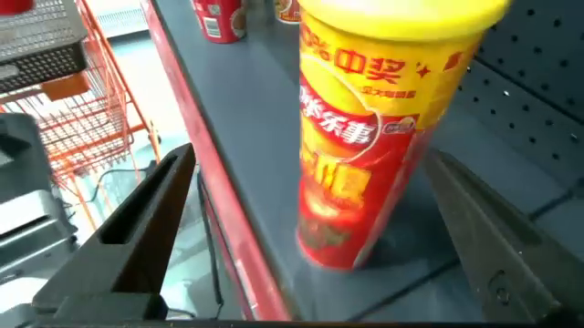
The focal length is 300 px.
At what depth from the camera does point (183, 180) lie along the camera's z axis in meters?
0.109

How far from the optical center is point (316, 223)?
0.214 meters

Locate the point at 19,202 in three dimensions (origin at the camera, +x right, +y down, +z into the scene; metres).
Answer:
(-0.360, 0.055, 0.395)

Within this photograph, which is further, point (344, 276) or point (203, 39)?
point (203, 39)

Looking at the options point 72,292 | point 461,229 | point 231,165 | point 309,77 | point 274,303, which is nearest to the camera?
point 72,292

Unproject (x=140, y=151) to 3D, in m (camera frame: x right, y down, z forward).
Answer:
(-0.726, -0.047, 1.436)

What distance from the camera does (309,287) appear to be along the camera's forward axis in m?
0.252

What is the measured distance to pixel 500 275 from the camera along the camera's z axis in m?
0.079

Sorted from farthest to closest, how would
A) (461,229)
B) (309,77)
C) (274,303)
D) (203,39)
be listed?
(203,39), (274,303), (309,77), (461,229)

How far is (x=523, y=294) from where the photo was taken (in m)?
0.071

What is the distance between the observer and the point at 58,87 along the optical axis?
636mm

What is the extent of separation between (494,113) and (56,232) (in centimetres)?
56.4

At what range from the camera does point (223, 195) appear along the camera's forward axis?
309 millimetres

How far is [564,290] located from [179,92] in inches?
17.41

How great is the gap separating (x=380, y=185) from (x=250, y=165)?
19.3 centimetres

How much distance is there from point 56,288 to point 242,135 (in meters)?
0.300

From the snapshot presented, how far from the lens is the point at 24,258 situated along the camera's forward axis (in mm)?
368

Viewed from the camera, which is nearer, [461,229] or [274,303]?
[461,229]

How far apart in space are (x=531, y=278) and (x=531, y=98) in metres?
0.317

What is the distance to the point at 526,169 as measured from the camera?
0.330 m

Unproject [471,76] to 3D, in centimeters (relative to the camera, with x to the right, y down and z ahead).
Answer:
(21.3, -10.0, 35.2)

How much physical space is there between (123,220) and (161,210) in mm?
10
